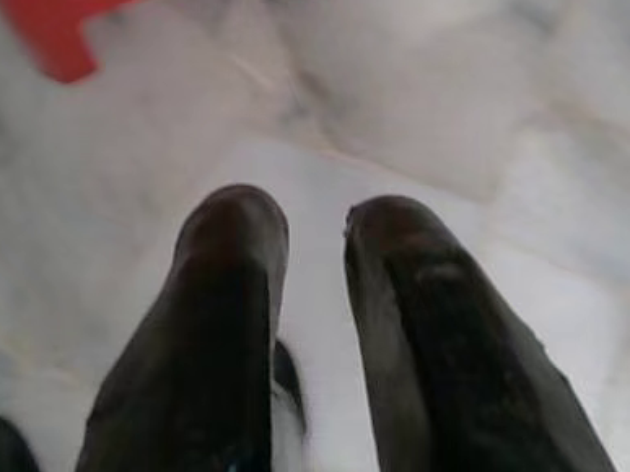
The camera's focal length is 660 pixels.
[request] Range to the spot at (249, 114) in cm? Answer in JSON.
[reply] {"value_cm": 65.1}
[request] Looking at this photo, what's the depth of the spot at (57, 375) in cm? Answer in JSON.
[reply] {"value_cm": 62.6}
[request] Depth of the spot at (539, 222) from the viewer in cm? Answer in JSON.
[reply] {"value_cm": 65.2}
